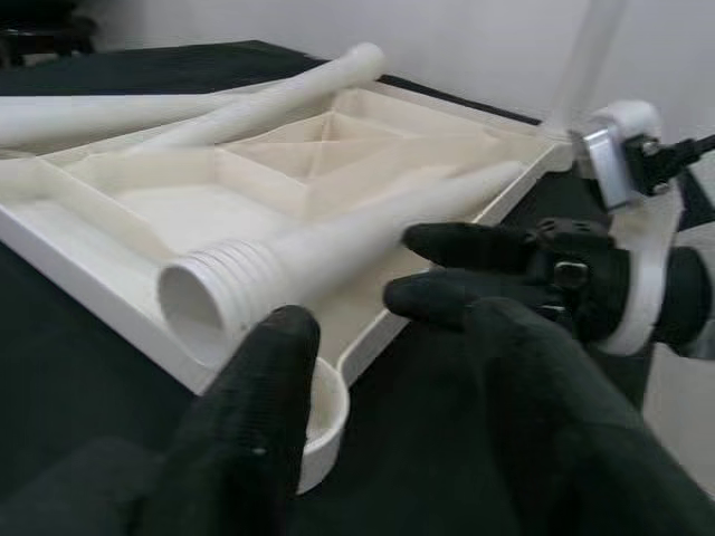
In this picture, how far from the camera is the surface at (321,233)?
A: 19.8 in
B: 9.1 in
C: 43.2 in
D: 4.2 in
B
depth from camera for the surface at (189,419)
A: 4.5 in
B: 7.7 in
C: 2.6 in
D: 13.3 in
C
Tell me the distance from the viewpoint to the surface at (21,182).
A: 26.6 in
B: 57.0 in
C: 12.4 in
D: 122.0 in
C
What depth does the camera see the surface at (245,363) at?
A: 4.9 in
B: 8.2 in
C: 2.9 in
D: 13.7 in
C
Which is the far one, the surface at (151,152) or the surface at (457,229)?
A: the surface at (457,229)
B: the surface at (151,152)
B
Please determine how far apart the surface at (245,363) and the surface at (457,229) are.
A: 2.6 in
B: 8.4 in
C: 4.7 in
B
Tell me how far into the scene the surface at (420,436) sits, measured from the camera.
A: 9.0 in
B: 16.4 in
A
